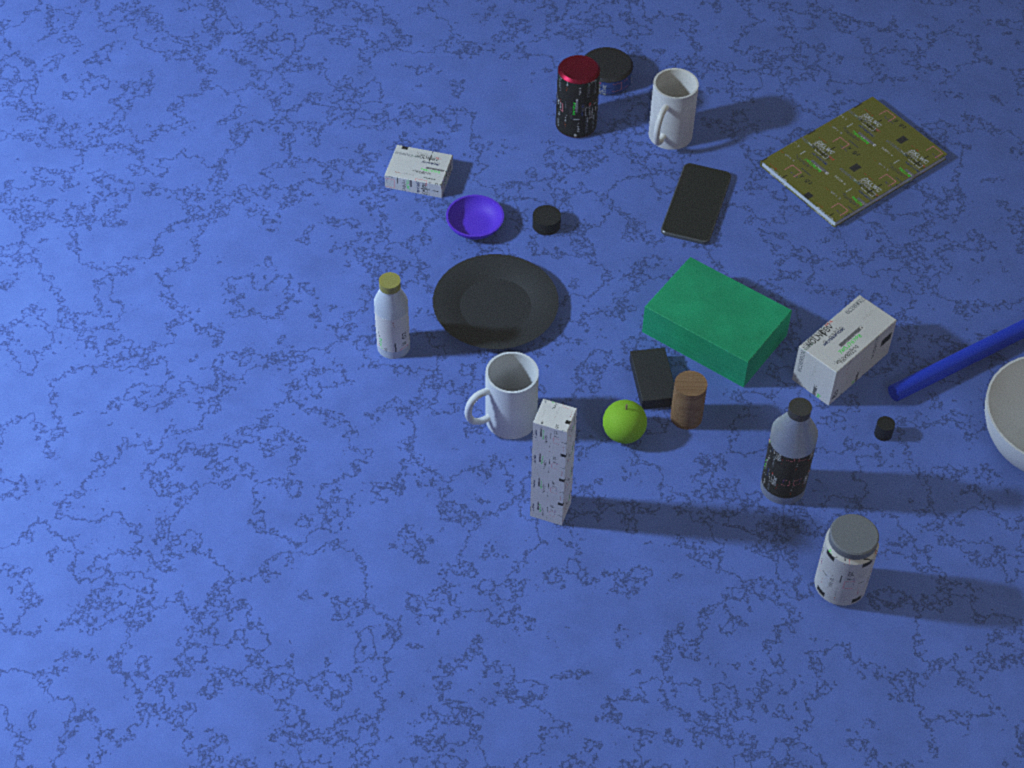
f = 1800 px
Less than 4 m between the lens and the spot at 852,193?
Yes
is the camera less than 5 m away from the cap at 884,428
Yes
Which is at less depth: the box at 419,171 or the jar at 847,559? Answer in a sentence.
The jar is closer.
